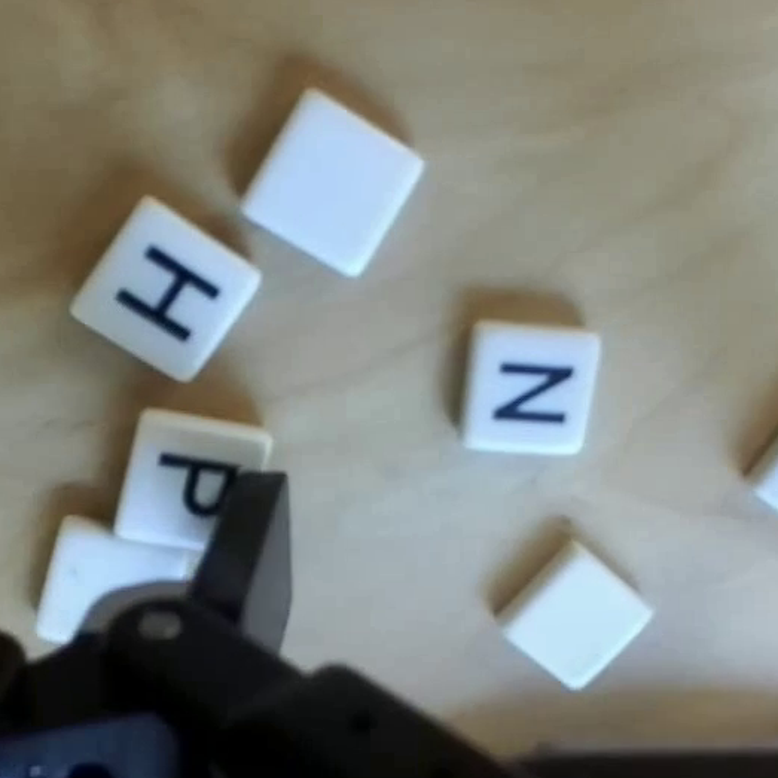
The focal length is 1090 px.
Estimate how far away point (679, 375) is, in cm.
16.6
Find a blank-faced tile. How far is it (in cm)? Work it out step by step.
Pixel: (577, 616)
Opposite edges: (531, 660), (615, 573)
Size in the image = √((615 - 531)² + (660 - 573)²) = 121 px
Physical size ≈ 1.9 cm
Distance from the camera = focal length · physical size / size in the image = 1090 · 1.9 / 121 = 17.1 cm
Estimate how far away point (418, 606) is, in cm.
17.1
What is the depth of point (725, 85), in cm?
15.3
